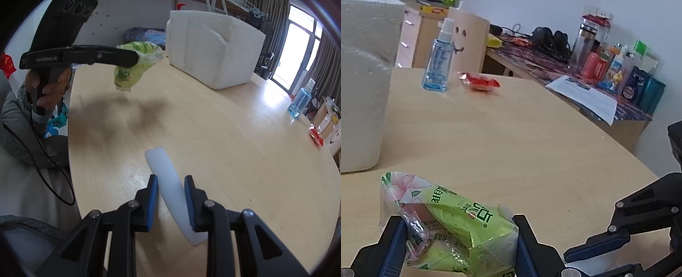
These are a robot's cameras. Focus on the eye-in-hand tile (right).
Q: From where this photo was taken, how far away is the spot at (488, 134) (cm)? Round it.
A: About 39 centimetres
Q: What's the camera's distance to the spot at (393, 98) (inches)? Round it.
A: About 15 inches
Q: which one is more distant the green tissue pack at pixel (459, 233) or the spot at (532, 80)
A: The spot at (532, 80)
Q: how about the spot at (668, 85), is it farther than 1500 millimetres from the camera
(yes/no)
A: No
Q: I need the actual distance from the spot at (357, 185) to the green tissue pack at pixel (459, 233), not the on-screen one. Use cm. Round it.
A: About 17 centimetres
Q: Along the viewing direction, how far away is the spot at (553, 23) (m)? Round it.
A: About 1.45 metres
